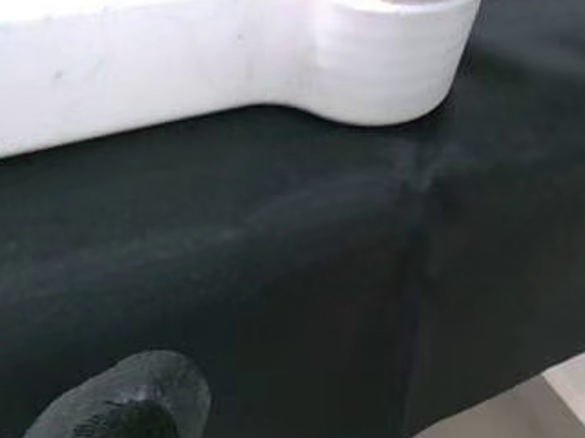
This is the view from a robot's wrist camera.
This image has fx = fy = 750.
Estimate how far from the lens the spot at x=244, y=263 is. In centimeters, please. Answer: roughly 21.2cm
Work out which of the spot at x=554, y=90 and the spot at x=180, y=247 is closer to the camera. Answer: the spot at x=180, y=247
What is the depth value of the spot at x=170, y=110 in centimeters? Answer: roughly 22.0cm
